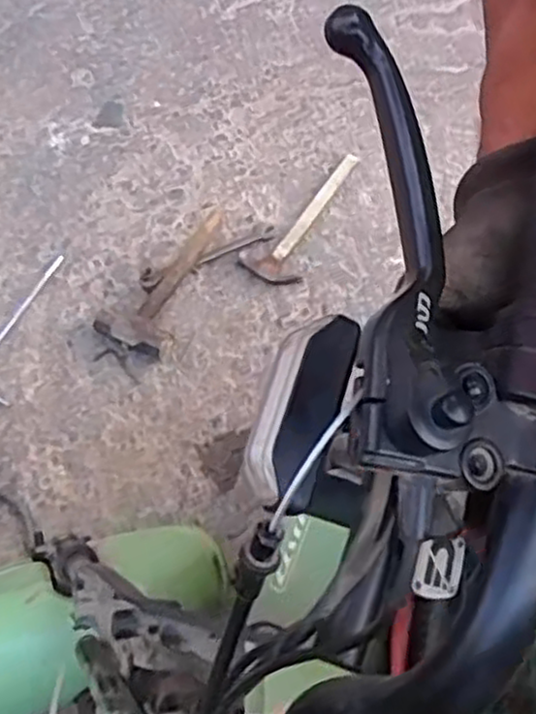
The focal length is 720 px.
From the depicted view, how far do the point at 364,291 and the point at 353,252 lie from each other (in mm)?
88

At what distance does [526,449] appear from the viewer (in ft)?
0.705

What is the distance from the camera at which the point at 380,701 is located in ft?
0.808

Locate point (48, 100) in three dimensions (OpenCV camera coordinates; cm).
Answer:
(-46.8, -55.8, 153.4)

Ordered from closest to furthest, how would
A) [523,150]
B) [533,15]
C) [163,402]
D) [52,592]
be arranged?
[523,150] < [533,15] < [52,592] < [163,402]

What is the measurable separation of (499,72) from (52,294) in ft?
3.973

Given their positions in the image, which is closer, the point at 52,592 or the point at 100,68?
the point at 52,592

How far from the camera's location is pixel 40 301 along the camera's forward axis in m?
1.407

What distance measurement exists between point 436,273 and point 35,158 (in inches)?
56.49

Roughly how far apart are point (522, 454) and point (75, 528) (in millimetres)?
1195

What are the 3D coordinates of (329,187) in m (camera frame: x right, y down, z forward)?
(0.124, -0.346, 1.416)

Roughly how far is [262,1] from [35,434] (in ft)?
3.438

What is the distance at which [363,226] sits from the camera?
1.416 metres

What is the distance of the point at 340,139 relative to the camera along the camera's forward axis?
147.0 centimetres

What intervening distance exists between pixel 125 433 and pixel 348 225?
0.574 m

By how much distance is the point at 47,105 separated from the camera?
5.029ft

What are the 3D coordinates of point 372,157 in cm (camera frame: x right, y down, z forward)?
(21.5, -41.2, 142.5)

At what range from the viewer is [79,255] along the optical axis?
1.423m

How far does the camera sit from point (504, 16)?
32.1 centimetres

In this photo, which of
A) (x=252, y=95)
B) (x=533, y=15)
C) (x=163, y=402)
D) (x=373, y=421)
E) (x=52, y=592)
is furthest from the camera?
(x=252, y=95)

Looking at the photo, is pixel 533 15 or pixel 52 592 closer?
pixel 533 15

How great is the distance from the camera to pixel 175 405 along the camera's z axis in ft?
4.423

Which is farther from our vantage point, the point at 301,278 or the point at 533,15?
the point at 301,278
